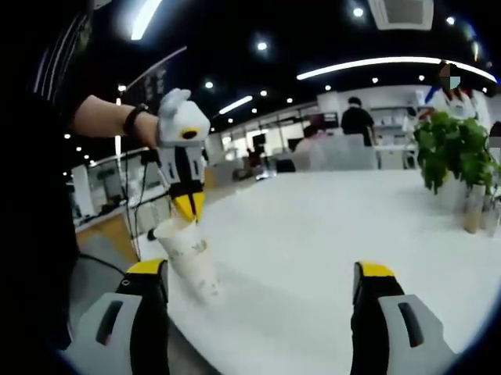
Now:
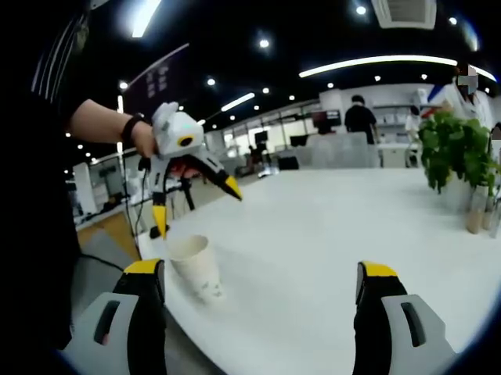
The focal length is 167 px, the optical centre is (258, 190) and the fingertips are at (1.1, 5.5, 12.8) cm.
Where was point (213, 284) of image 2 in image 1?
[210, 283]
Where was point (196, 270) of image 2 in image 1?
[192, 268]
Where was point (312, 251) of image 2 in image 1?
[308, 252]
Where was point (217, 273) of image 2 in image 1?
[214, 272]
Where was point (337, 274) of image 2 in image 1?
[333, 275]
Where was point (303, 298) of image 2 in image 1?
[299, 299]
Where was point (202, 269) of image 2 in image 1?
[198, 267]
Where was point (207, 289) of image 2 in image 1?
[204, 288]
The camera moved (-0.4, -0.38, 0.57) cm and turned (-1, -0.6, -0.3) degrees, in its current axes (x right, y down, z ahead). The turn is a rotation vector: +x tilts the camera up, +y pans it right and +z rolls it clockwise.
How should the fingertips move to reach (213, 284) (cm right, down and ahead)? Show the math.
Same point in image 1: (210, 283)
Lens distortion: too large to triangulate
Depth ≈ 22.6 cm
Right of the camera ≈ -7.2 cm
Down from the camera ≈ 15.0 cm
From the fingertips = (right, down, depth) − fingertips = (-7.2, 15.0, 22.6) − (1.1, 5.5, 12.8) = (-8.3, 9.5, 9.8) cm
Would the fingertips close on that exact spot? no
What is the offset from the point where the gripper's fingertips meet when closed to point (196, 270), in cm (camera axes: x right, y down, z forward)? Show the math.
Same point in image 1: (192, 268)
Lens distortion: too large to triangulate
Depth ≈ 20.4 cm
Right of the camera ≈ -8.9 cm
Down from the camera ≈ 11.4 cm
From the fingertips = (right, down, depth) − fingertips = (-8.9, 11.4, 20.4) − (1.1, 5.5, 12.8) = (-10.0, 5.9, 7.6) cm
Would the fingertips close on that exact spot? no
